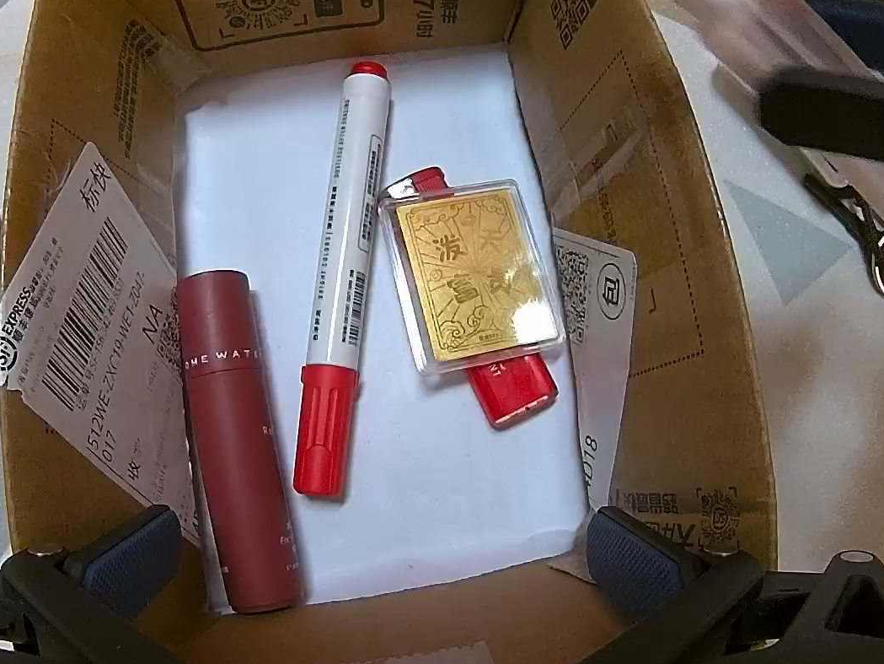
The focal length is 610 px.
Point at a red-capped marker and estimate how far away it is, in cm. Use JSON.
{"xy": [344, 267], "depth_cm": 19.3}
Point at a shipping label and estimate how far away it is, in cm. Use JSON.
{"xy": [91, 318], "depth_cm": 14.6}
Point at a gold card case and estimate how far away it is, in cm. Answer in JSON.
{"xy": [479, 280], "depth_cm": 19.0}
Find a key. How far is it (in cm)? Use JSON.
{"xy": [879, 251], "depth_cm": 20.1}
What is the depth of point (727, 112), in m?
0.22
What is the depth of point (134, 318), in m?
0.17
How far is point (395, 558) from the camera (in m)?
0.19
